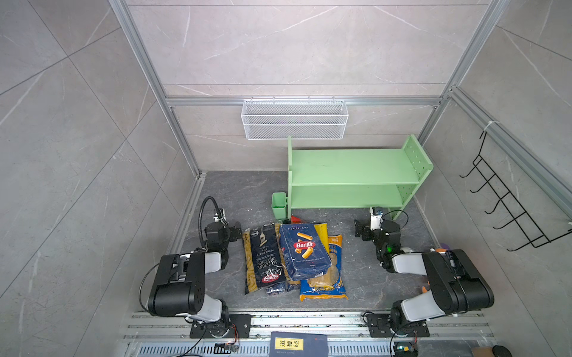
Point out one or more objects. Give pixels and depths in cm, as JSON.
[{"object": "white wire mesh basket", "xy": [331, 123], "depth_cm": 89.6}]
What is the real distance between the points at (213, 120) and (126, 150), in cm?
39.5
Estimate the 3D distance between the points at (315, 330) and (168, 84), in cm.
110.4
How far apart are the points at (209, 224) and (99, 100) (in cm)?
48.8
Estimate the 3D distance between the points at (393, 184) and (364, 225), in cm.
28.2
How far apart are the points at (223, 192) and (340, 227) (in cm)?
61.8
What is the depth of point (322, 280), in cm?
77.2
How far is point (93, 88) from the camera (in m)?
0.610
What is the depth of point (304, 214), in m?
1.048
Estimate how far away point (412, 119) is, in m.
1.019
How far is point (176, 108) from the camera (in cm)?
96.8
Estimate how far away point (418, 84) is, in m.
0.899
